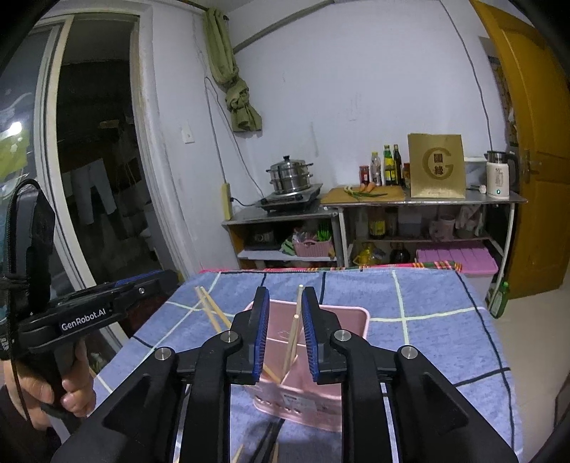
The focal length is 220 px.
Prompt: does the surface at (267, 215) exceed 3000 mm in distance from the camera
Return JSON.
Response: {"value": false}

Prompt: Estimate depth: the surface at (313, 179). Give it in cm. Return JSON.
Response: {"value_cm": 154.0}

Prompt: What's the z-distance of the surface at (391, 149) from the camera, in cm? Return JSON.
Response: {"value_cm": 122.0}

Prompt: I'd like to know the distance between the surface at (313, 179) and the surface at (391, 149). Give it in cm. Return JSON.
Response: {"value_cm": 60.0}

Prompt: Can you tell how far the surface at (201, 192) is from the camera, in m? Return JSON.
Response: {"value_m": 1.224}

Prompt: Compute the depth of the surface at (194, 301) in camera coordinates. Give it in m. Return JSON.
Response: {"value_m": 0.544}

